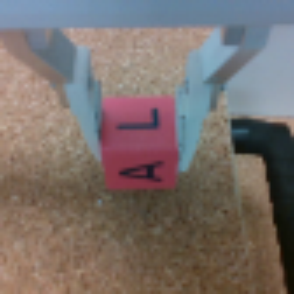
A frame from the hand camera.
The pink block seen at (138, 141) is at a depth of 0.17 metres.
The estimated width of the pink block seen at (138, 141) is 0.03 metres.
